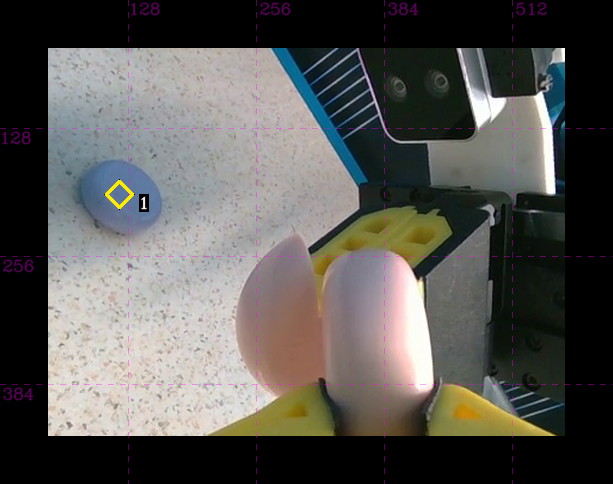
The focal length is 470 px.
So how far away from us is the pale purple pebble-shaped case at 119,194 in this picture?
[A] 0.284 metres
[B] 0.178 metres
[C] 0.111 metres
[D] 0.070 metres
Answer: [A]
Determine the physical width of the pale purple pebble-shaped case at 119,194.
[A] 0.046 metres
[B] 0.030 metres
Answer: [A]
